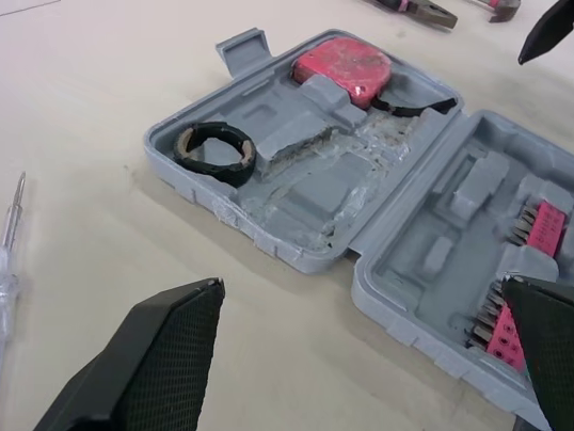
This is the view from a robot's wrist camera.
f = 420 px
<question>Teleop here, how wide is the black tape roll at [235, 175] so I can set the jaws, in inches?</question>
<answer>1.7 inches</answer>
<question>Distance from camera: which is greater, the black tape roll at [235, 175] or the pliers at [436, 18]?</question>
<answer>The pliers</answer>
